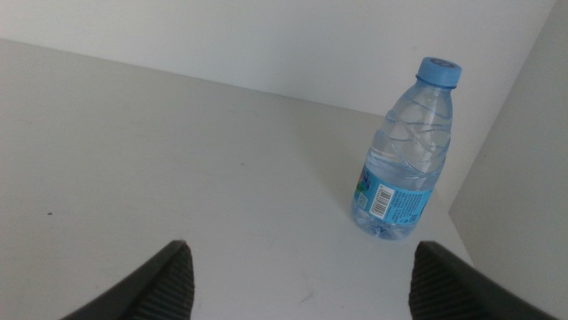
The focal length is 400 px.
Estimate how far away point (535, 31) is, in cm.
58.0
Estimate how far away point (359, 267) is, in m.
0.359
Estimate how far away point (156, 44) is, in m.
0.605
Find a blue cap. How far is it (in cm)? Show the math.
Position in the image: (438, 71)
Edges: (420, 65), (458, 78)
Size in pixels = sqrt((458 - 420)**2 + (78 - 65)**2) = 40 px
True size ~ 3.1 cm
Distance from the camera = focal length * true size / size in pixels = 400 * 3.1 / 40 = 31.0 cm
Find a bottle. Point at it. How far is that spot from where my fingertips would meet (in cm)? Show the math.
Where the fingertips would meet: pixel (306, 266), depth ~ 11.9 cm
Bottle: pixel (403, 167), depth ~ 35.2 cm
Forward = object depth - fingertip depth = 35.2 - 11.9 = 23.3 cm
Right of the fingertips ~ 9.8 cm
Down from the fingertips ~ -2.4 cm
Distance = sqrt(forward**2 + right**2 + down**2) = sqrt(23.3**2 + 9.8**2 + (-2.4)**2) = 25.4 cm
